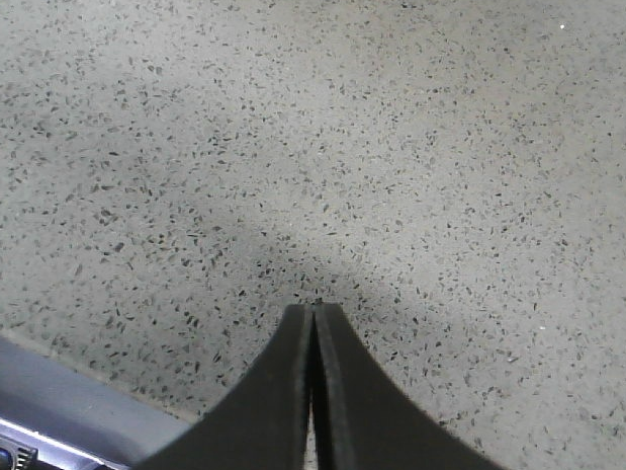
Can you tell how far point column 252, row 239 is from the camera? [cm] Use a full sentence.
Point column 252, row 239 sits 19.7cm from the camera.

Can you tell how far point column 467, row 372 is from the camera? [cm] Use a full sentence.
Point column 467, row 372 sits 19.8cm from the camera.

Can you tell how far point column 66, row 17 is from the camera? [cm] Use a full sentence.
Point column 66, row 17 sits 21.3cm from the camera.

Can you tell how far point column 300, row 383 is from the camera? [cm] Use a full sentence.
Point column 300, row 383 sits 8.0cm from the camera.

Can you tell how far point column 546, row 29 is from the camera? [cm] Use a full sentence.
Point column 546, row 29 sits 28.2cm from the camera.

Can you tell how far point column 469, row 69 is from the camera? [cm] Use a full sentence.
Point column 469, row 69 sits 25.8cm from the camera.

